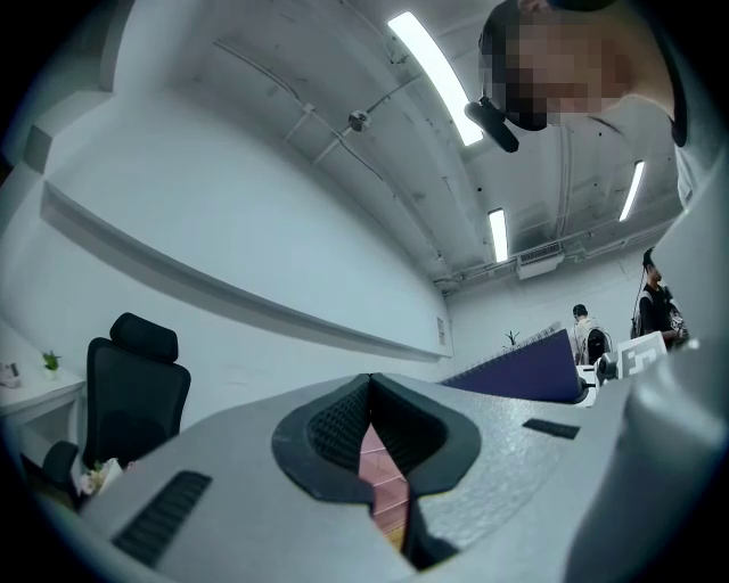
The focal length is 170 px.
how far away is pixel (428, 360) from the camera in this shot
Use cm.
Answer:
287.9 centimetres
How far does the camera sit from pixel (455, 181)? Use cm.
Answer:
196.2 centimetres
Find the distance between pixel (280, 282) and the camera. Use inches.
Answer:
42.3 inches
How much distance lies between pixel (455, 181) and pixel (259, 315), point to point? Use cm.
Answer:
269.8 centimetres
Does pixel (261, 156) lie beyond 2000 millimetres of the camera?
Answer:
no
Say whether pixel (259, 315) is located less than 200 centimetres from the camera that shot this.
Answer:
yes
